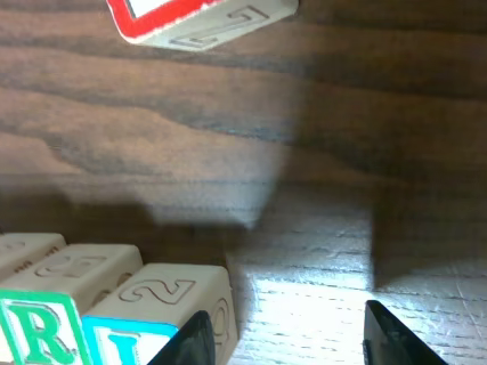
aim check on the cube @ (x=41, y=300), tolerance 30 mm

nope

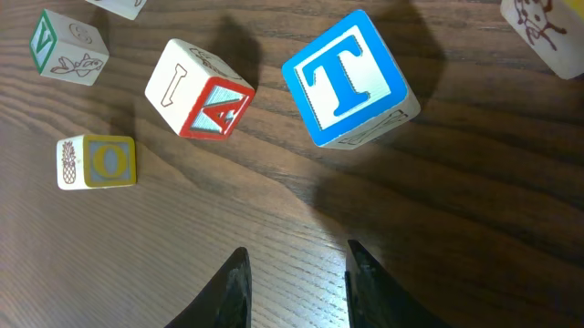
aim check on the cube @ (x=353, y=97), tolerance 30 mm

nope

